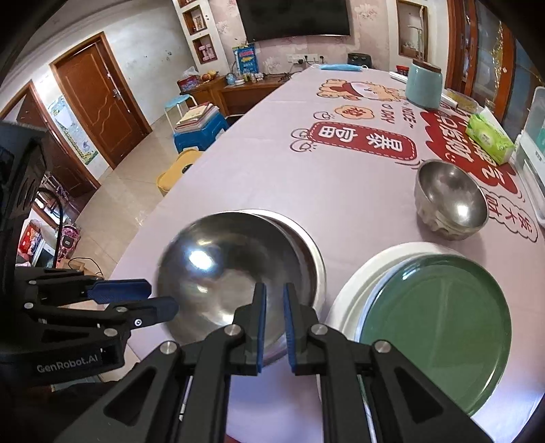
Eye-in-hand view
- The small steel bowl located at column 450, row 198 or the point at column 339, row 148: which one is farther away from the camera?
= point at column 339, row 148
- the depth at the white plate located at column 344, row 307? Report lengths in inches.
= 7
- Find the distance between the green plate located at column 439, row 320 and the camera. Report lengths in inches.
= 5
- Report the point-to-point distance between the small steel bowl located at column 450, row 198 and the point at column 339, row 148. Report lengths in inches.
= 8
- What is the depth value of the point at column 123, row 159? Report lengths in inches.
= 94
